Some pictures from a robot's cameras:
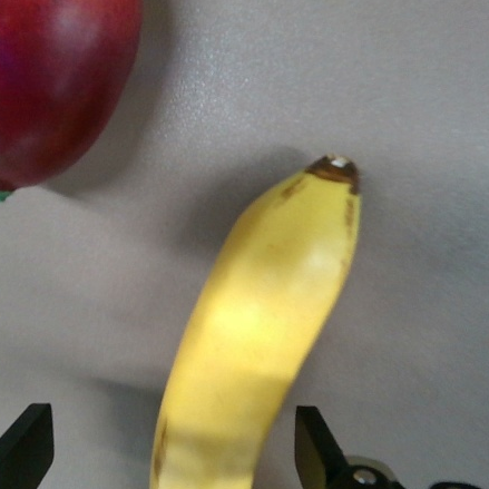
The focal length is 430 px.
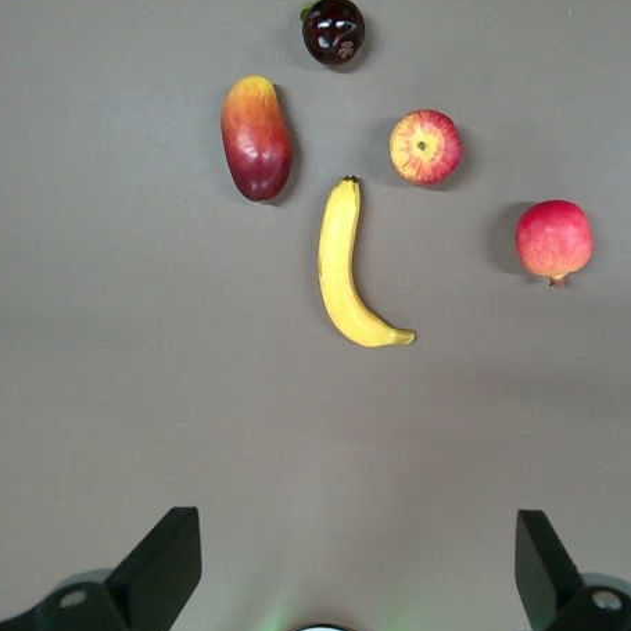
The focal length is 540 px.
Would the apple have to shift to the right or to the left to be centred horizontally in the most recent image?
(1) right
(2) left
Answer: (2)
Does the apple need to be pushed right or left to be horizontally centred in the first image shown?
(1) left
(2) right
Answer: (2)
